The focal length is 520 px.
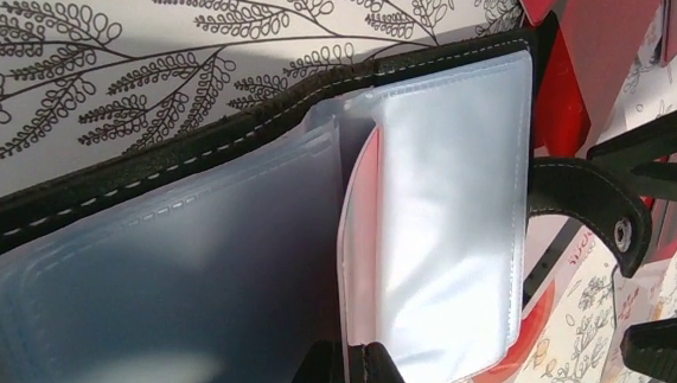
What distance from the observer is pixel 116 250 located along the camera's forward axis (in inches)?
3.27

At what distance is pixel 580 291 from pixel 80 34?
22.3cm

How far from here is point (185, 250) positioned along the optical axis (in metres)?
0.090

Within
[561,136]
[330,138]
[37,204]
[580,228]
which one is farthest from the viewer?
[580,228]

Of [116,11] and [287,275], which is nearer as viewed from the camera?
[116,11]

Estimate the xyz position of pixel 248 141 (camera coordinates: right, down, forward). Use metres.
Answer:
(-0.017, -0.010, 0.098)

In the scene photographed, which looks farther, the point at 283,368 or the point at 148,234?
the point at 283,368

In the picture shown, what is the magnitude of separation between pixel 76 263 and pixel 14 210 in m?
0.012

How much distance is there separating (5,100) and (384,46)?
0.074m

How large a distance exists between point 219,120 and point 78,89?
2.5cm

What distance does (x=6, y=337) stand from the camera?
0.253 feet

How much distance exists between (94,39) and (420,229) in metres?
0.083

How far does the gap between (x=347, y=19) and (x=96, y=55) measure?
0.165 feet

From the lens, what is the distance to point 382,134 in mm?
114

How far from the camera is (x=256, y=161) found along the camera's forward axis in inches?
3.77

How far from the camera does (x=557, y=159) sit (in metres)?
0.155

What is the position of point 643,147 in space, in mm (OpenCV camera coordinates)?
(98, -14, 164)

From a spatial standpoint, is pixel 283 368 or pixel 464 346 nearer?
pixel 283 368

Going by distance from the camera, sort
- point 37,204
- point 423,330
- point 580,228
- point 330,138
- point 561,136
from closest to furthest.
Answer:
point 37,204
point 330,138
point 423,330
point 561,136
point 580,228

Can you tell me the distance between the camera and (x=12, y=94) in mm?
74

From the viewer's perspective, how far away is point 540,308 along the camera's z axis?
207 mm

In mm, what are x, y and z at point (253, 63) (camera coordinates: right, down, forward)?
(-16, -24, 96)

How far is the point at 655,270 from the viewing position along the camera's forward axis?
0.939 ft
